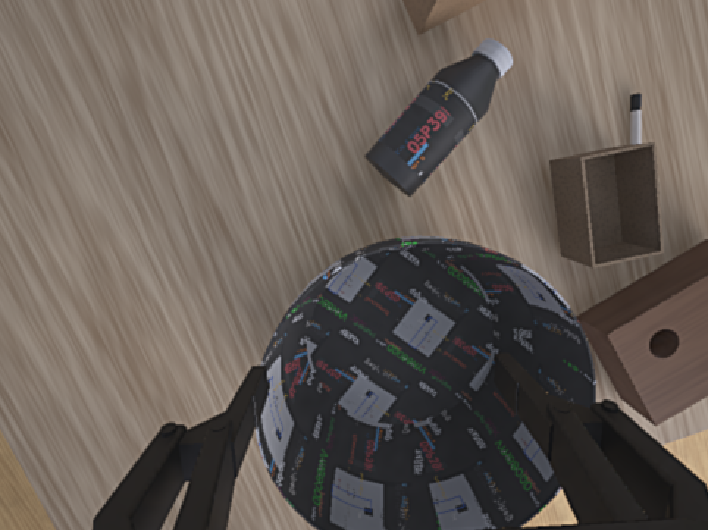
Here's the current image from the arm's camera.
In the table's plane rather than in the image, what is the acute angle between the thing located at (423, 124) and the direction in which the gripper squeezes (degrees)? approximately 46 degrees
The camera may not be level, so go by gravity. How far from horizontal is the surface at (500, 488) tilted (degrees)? approximately 83 degrees
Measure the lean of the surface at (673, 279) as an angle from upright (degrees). approximately 0 degrees
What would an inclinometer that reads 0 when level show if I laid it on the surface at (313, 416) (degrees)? approximately 72 degrees
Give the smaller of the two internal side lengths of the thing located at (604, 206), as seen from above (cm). approximately 5.6 centimetres
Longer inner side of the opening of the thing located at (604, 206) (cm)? approximately 8.7 centimetres
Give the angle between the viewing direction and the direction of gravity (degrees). approximately 13 degrees
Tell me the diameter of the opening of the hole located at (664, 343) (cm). approximately 2.7 centimetres
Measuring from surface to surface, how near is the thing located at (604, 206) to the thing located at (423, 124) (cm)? approximately 7.9 centimetres
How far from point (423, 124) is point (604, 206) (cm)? approximately 19.7 centimetres
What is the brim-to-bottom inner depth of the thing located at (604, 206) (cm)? approximately 4.2 centimetres
